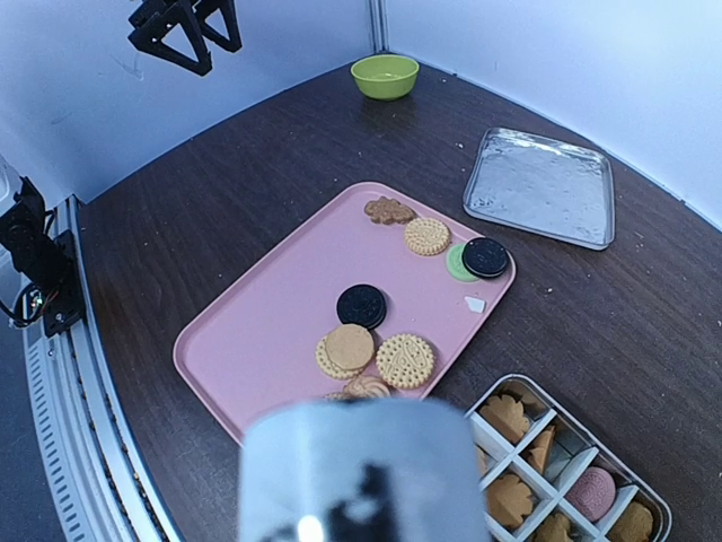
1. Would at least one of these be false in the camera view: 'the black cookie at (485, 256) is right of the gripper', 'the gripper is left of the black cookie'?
no
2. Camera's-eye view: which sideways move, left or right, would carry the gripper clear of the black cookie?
left
